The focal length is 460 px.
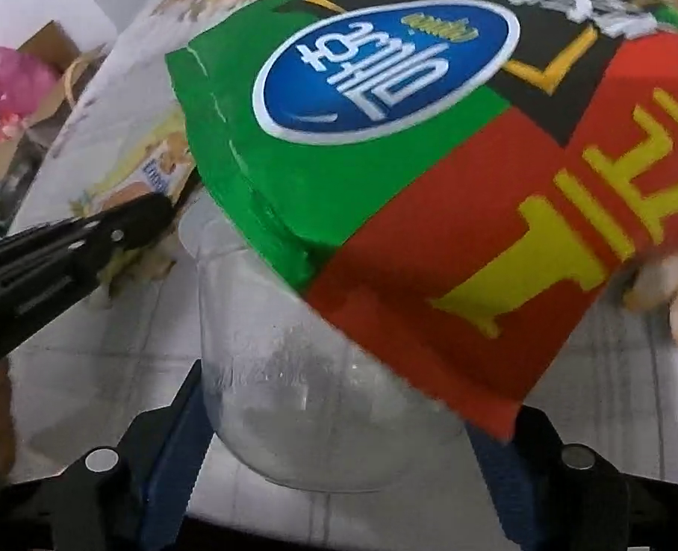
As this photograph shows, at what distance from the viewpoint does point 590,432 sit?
0.442 feet

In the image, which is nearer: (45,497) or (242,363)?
(45,497)

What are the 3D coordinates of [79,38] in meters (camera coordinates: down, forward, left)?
(-0.649, 1.009, 0.727)

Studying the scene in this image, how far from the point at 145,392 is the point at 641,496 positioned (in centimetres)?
21.5

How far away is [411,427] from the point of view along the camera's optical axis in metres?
0.094

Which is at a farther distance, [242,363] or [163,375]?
[163,375]

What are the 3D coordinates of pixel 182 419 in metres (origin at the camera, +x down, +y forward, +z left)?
(0.031, 0.090, 0.033)

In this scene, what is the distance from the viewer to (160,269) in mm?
245

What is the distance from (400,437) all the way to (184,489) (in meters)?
0.047

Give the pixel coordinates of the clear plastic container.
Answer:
(302, 393)

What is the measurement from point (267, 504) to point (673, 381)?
0.162 meters

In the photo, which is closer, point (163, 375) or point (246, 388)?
point (246, 388)

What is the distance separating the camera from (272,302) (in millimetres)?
95

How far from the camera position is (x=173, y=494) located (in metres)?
0.078

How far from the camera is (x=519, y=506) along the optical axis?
0.072 meters

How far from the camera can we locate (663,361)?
0.435ft

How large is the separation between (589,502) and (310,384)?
59 mm

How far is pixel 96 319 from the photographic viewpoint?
0.251 meters
